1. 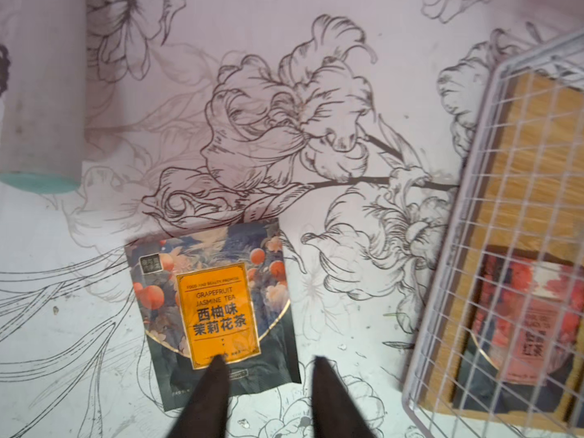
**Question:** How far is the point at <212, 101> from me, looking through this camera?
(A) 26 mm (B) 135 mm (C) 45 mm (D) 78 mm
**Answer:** B

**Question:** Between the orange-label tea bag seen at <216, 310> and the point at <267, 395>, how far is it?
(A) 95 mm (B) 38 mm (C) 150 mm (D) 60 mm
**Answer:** D

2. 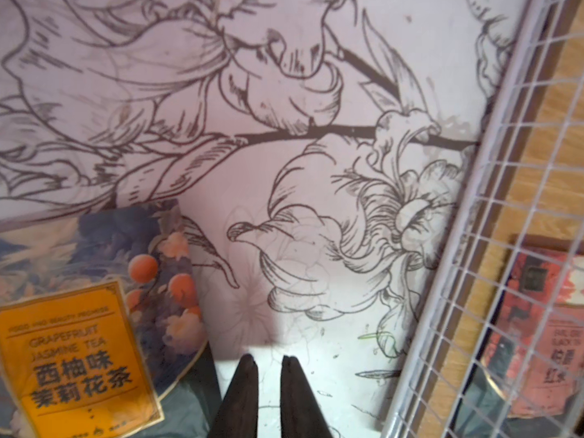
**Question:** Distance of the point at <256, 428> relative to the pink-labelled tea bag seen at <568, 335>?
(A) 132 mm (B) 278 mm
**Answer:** A

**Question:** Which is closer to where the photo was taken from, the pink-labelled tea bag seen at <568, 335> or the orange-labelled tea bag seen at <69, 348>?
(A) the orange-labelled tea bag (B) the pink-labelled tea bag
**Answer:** A

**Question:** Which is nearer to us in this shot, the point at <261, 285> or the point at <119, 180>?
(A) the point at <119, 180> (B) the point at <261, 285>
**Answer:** A

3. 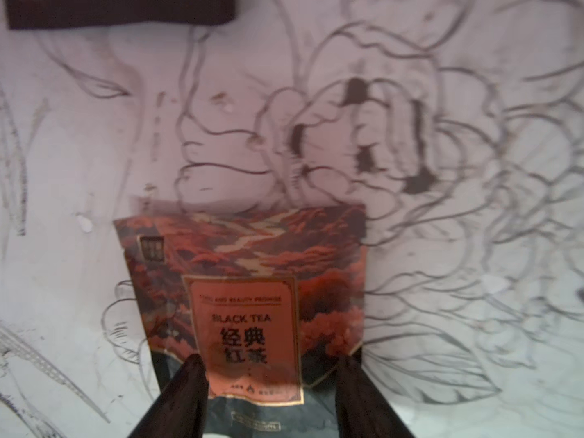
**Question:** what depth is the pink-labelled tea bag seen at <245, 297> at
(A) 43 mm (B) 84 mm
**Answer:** B

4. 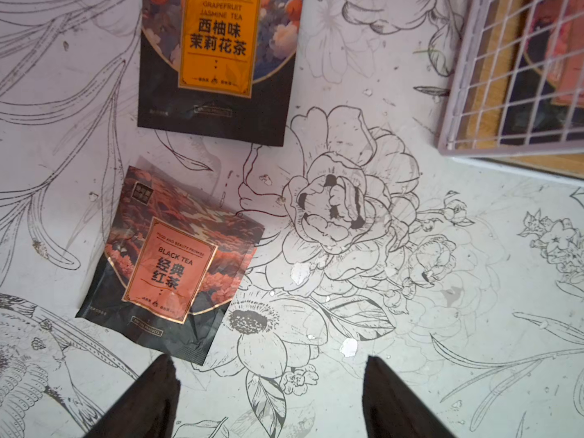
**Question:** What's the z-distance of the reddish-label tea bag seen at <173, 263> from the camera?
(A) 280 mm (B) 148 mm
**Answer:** B

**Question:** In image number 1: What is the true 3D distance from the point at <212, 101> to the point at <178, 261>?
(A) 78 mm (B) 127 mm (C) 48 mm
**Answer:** A

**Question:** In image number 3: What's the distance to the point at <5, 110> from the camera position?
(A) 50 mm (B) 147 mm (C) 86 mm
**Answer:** C

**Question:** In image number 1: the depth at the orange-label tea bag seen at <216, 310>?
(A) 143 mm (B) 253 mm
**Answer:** A

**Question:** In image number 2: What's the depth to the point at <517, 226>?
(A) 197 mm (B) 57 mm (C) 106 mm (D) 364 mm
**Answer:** C

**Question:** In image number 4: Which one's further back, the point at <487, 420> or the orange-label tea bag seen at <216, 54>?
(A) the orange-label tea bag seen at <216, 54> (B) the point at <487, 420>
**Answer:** B

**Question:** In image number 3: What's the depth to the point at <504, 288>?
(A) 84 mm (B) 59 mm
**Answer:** A

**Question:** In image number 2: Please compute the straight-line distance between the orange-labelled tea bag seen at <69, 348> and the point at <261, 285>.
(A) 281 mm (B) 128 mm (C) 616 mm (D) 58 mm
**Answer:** D

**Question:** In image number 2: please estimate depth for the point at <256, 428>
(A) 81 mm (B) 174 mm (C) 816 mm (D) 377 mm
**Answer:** A

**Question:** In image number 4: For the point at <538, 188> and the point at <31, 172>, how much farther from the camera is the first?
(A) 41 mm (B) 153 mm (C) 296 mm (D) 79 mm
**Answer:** A

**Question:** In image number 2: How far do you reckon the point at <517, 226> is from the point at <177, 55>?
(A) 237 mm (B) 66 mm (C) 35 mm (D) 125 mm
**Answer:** D

